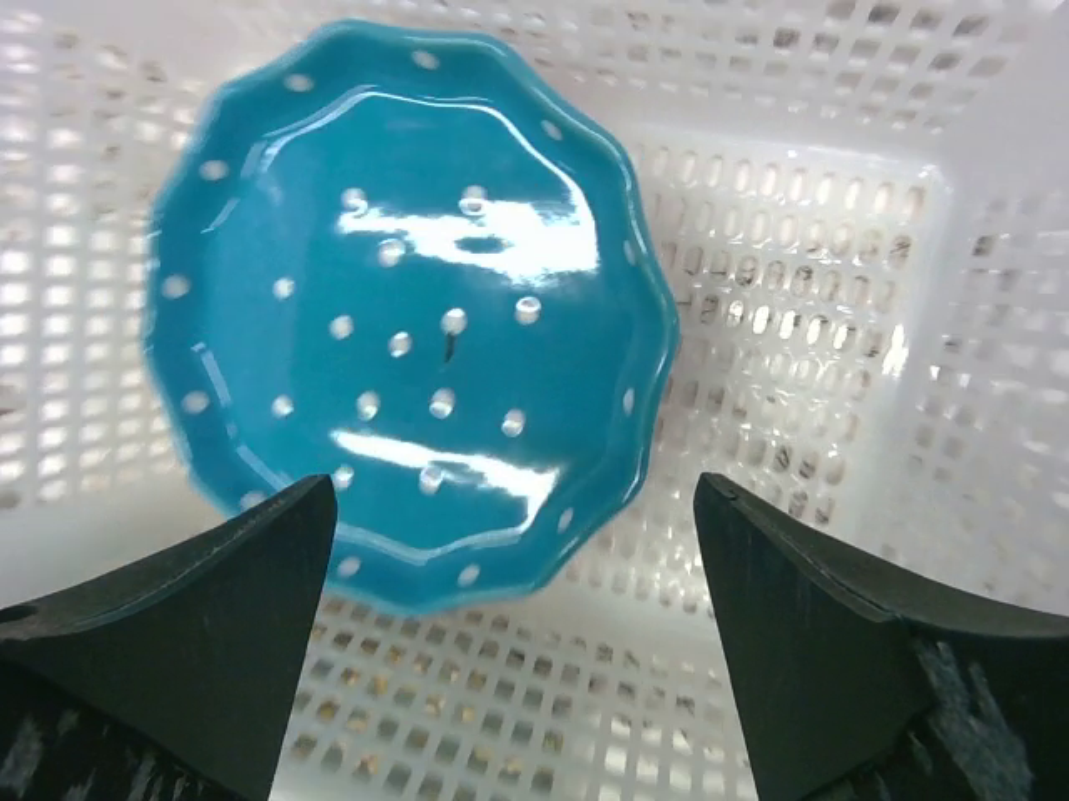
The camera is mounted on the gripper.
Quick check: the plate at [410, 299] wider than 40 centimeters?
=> no
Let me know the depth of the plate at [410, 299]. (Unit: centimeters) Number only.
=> 22.7
